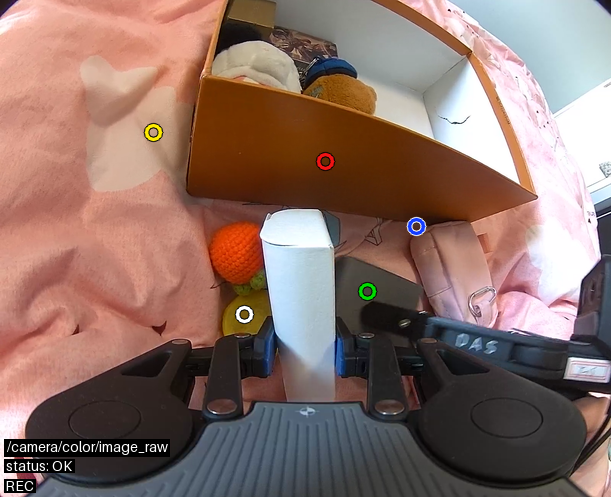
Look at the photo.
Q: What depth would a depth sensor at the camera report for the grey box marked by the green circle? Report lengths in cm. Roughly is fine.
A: 20 cm
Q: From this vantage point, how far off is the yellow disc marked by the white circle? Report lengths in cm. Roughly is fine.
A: 18 cm
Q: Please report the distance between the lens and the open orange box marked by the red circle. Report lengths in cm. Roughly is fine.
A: 16 cm
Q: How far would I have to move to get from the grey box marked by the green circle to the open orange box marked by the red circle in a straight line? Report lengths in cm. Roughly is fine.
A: 10 cm
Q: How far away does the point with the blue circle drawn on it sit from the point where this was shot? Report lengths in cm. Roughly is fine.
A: 28 cm
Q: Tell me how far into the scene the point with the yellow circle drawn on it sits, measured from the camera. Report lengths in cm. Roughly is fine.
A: 16 cm
